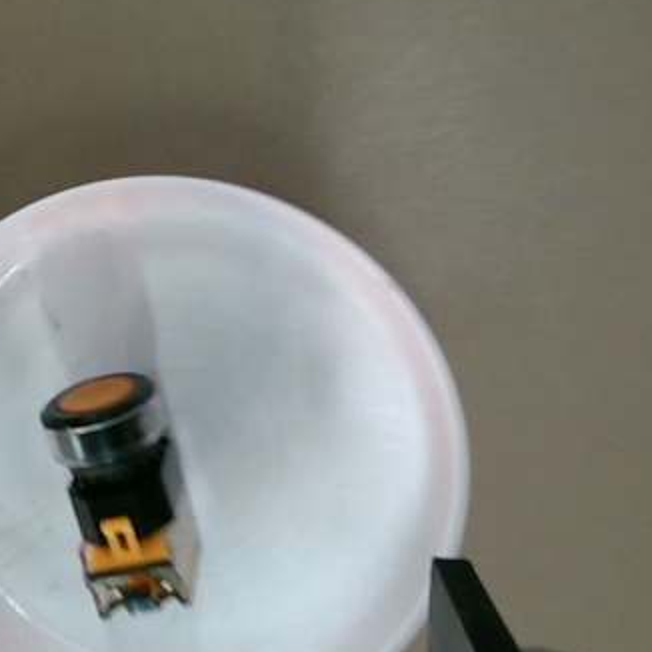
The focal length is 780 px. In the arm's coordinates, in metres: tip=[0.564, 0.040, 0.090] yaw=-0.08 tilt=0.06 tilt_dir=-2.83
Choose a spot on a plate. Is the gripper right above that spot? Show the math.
Plate: at (303, 377)
Spot straight below the gripper: (239, 440)
Gap right in the picture ≈ 0.020 m
Gap up in the picture ≈ 0.021 m
Picture right, in the arm's axes = (cos(yaw), sin(yaw)) = (cos(-0.08), sin(-0.08)) = (0.997, -0.080)
Picture up, in the arm's axes = (-sin(yaw), cos(yaw)) = (0.080, 0.997)
Move = gap right * picture right + gap up * picture up = 0.020 * (0.997, -0.080) + 0.021 * (0.080, 0.997) = (0.022, 0.019) m
New position = tip + move = (0.564, 0.040) + (0.022, 0.019) = (0.586, 0.059) m
Length of the move = sqrt(0.022^2 + 0.019^2) = 0.029 m
Lined up (within 0.02 m)? 0.029 >= 0.02, so no
